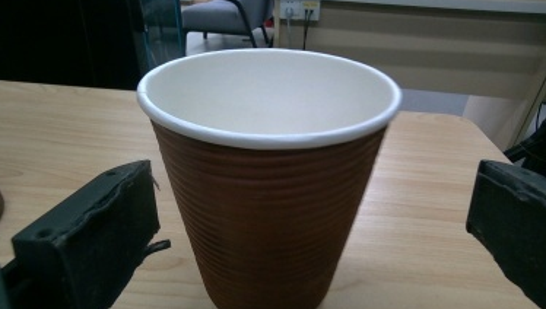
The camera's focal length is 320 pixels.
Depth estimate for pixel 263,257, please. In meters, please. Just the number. 0.103
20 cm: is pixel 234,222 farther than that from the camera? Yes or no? no
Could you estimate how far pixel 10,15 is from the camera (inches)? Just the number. 47.1
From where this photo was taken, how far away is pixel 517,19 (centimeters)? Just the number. 123.0
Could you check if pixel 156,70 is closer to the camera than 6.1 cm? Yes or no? no
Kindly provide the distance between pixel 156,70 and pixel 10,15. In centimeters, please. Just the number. 150.0
